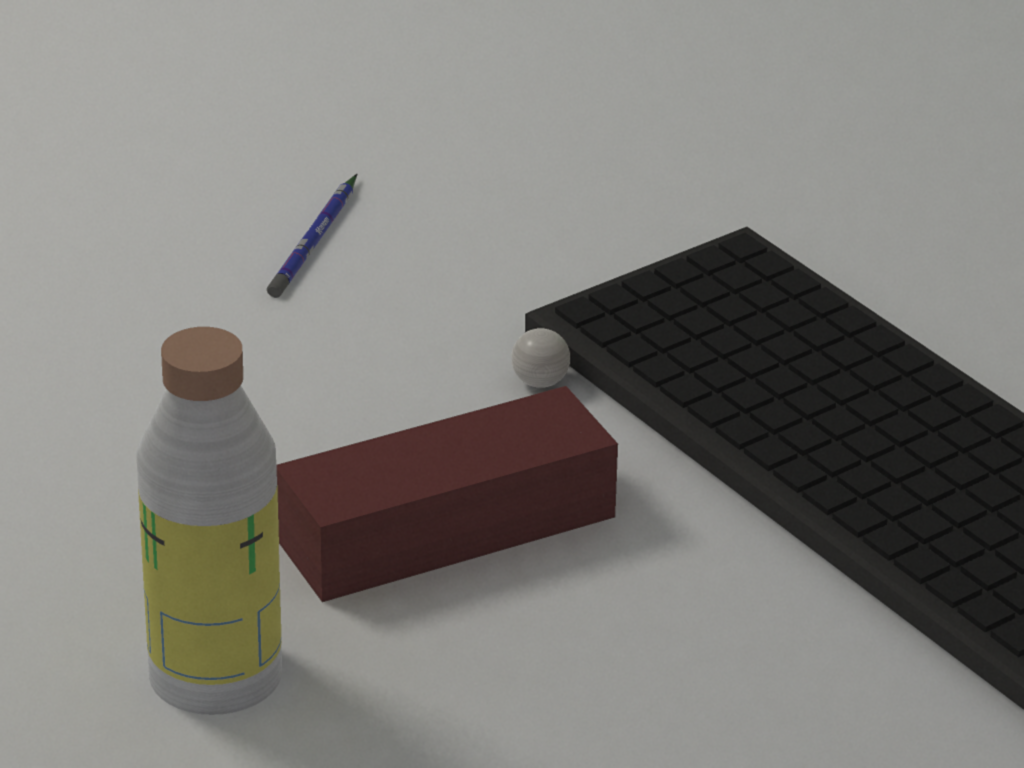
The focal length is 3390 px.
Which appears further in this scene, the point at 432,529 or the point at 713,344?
the point at 713,344

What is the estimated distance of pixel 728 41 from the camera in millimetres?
1765

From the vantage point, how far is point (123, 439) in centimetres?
146.1

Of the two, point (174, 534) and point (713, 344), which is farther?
point (713, 344)

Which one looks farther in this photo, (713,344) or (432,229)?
(432,229)

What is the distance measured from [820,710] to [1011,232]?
375mm

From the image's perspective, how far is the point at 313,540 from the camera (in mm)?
1360

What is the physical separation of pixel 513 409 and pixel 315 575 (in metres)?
0.115

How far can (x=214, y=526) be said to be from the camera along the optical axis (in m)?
1.260

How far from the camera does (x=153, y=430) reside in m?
1.258

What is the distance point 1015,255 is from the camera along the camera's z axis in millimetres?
1596

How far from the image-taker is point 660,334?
1.505 metres

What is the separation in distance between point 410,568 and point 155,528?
147 mm

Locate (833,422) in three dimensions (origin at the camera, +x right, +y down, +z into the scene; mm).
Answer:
(138, 16, 1451)

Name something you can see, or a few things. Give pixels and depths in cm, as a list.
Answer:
- ball [540,358]: 148.2 cm
- keyboard [825,430]: 144.8 cm

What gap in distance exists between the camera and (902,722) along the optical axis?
1.313 m

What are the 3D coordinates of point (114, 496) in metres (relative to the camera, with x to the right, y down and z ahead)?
(-0.167, 0.047, 1.427)

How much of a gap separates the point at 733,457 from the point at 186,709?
0.881ft
